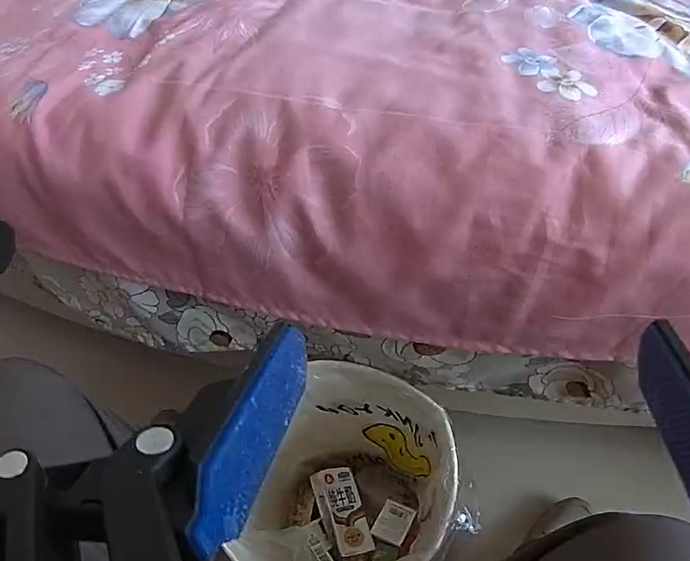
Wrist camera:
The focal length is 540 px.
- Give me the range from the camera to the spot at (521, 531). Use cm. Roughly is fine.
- 68cm
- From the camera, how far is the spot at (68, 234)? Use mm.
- 483mm
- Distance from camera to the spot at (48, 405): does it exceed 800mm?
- No
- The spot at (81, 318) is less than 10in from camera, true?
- No
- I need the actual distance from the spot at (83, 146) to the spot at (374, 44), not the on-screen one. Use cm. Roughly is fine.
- 28cm
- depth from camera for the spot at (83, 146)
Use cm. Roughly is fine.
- 43cm
